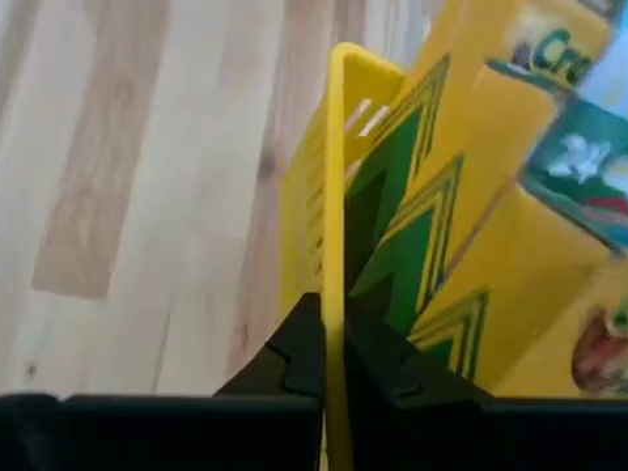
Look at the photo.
Prompt: Estimate the depth separation of pixel (x=209, y=155) relative to pixel (x=539, y=242). Round it. Say it as you would aloud.
Response: twenty-three centimetres

Prompt: Pixel (x=106, y=223) is how far from pixel (x=539, y=242)? Round it. Say it as you would aloud.
Response: twenty-seven centimetres

Prompt: Need depth of pixel (x=165, y=357) from the camera. Round it. Say it as you would aloud.
Response: twenty-eight centimetres

Prompt: Give me the range from the camera to pixel (x=246, y=172). Round it. Say it as you would aloud.
Response: thirty-three centimetres

